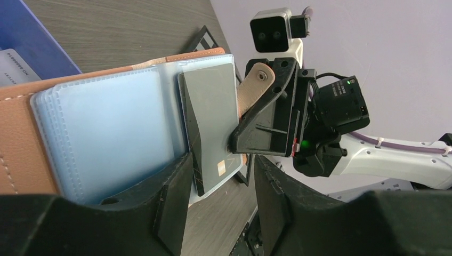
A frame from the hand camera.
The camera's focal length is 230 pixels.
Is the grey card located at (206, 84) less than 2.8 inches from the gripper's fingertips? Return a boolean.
True

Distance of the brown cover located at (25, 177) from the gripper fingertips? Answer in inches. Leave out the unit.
3.8

